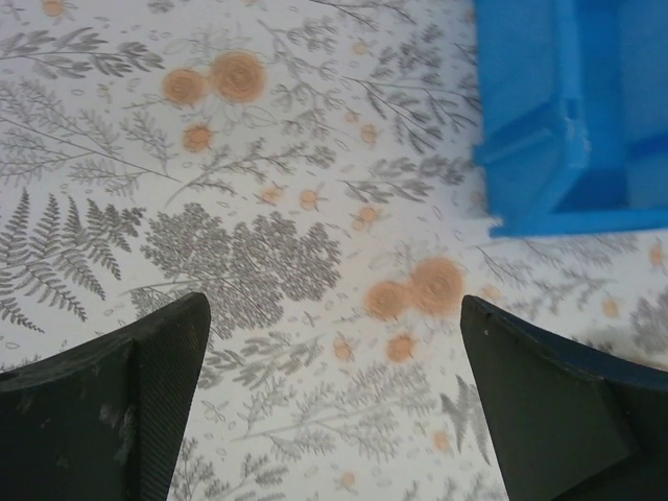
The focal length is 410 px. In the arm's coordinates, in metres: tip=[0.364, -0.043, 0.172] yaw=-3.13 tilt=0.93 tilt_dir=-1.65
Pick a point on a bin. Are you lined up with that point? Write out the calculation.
Bin: at (530, 136)
Going straight down, the gripper lands at: (308, 288)
Offset right in the image ≈ 0.127 m
Offset up in the image ≈ 0.094 m
Image right, in the arm's axes = (cos(yaw), sin(yaw)) = (cos(-3.13), sin(-3.13)) = (-1.000, -0.012)
Image up, in the arm's axes = (-sin(yaw), cos(yaw)) = (0.012, -1.000)
Move = offset right × image right + offset up × image up = 0.127 × (-1.000, -0.012) + 0.094 × (0.012, -1.000) = (-0.126, -0.096) m
New position = tip + move = (0.364, -0.043) + (-0.126, -0.096) = (0.238, -0.139) m
Distance to move = √((-0.126)² + (-0.096)²) = 0.158 m
Lined up (within 0.02 m)? 0.158 ≥ 0.02, so no
